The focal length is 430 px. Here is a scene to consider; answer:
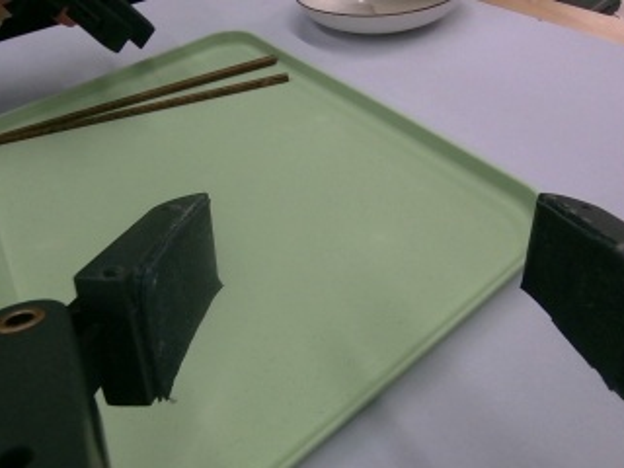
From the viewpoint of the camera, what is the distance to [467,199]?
0.794 feet

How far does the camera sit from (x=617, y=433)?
0.15 metres

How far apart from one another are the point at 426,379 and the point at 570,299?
0.11 meters

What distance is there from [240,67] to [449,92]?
18.7cm

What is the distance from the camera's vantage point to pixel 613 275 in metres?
0.07

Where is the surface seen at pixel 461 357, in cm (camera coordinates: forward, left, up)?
(18.3, -6.7, -5.5)

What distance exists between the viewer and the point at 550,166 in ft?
0.84

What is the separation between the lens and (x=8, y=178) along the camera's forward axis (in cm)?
32.9

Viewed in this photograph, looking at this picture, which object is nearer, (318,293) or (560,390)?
(560,390)

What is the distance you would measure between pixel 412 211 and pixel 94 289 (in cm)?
19.6

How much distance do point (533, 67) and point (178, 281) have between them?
35.8cm

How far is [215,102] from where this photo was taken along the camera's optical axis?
36.2cm

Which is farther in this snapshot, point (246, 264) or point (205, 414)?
point (246, 264)

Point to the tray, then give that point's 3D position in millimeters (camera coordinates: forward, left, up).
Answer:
[326, 195], at (263, -10, 24)

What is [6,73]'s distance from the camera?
18.82 inches

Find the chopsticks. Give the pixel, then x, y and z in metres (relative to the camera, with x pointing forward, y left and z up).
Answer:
[131,100], at (0.381, 0.155, 0.116)

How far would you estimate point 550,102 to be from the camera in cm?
30.0

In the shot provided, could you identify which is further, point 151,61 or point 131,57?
point 131,57

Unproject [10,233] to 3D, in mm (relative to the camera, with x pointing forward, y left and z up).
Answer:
(286, 191, 1)
